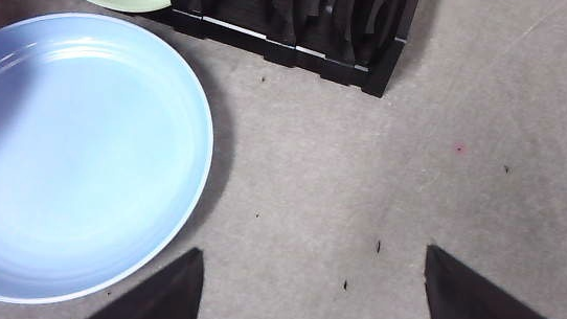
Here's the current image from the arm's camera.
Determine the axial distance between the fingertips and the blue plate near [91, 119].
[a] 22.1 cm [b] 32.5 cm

a

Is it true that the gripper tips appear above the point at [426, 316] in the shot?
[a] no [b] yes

b

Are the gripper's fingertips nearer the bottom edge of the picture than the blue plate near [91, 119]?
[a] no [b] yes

b

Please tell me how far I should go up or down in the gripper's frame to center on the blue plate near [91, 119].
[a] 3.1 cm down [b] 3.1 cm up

a

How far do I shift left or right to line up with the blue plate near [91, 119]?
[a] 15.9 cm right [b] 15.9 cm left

b

